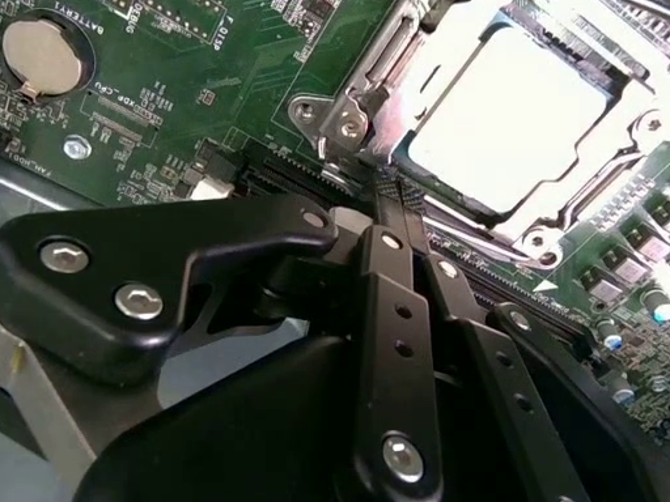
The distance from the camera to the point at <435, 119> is 13.8 centimeters.
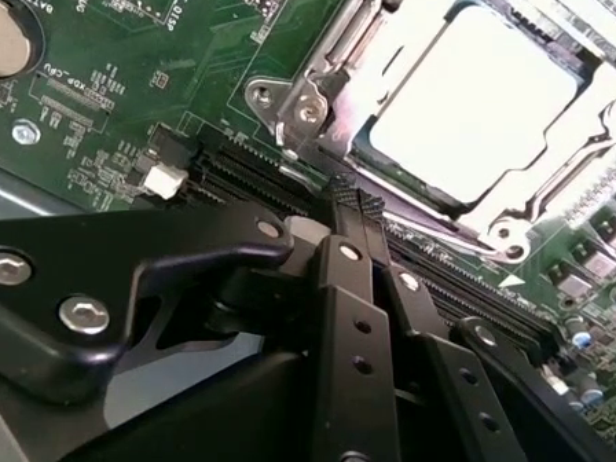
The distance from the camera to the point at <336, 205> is 14.5 centimeters.
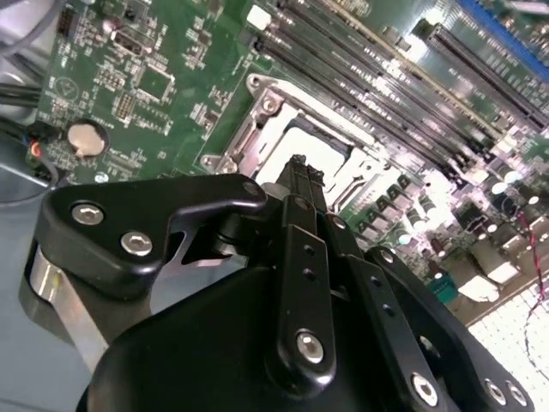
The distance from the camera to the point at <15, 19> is 17.7 centimeters.
